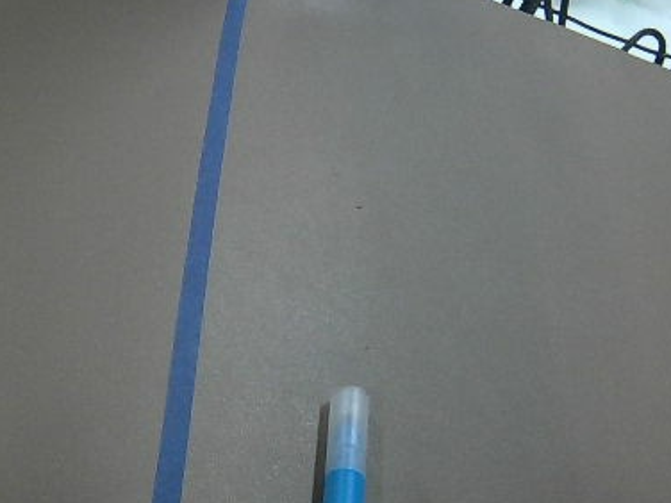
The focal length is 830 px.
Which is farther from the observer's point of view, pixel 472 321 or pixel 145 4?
pixel 145 4

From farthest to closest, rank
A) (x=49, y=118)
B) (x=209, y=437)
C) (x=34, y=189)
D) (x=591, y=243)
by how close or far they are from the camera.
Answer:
(x=591, y=243) → (x=49, y=118) → (x=34, y=189) → (x=209, y=437)

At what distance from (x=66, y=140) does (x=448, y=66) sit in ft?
0.787

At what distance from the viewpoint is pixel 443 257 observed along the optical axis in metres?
0.405

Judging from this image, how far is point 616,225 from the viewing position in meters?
0.476

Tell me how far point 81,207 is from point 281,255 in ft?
0.286

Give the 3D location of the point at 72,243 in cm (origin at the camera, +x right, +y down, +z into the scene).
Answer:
(-10.4, -0.3, 32.3)

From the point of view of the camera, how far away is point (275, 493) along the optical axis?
0.971ft

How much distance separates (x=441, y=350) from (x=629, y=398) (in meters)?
0.100

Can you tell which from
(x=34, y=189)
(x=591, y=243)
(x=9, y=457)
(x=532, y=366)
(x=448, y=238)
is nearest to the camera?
(x=9, y=457)

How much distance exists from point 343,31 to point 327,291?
18.3cm

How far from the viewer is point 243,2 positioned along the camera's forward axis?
1.498 ft

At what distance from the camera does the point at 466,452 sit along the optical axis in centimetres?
34.3

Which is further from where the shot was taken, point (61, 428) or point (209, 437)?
point (209, 437)

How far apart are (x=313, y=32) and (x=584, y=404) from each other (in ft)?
0.795

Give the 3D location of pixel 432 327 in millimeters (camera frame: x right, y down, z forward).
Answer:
(44, 34, 376)

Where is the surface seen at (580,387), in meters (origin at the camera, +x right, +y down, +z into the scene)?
(0.114, 0.064, 0.391)

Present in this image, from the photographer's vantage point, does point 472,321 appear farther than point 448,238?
No

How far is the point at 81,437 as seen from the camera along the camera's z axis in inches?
10.96

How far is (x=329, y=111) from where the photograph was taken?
1.424ft

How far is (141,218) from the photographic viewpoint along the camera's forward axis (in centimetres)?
34.4

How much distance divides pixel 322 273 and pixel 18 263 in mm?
129

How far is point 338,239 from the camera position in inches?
15.10
